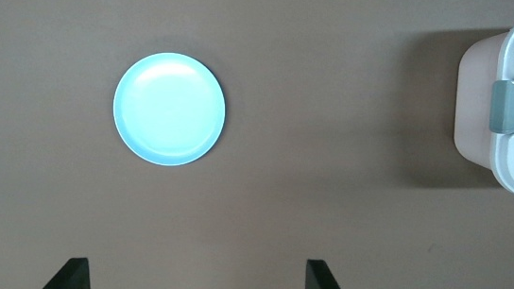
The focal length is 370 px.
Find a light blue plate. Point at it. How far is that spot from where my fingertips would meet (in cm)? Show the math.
Where the fingertips would meet: pixel (197, 280), depth ≈ 16.4 cm
Light blue plate: pixel (170, 105), depth ≈ 61.0 cm
Ahead = object depth - fingertip depth = 61.0 - 16.4 = 44.6 cm
Right of the fingertips ≈ -7.2 cm
Down from the fingertips ≈ -12.3 cm
Total distance = √(ahead² + right² + down²) = √(44.6² + (-7.2)² + (-12.3)²) = 46.8 cm
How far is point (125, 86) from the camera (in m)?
0.601
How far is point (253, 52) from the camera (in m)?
0.595
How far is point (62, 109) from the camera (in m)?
0.626
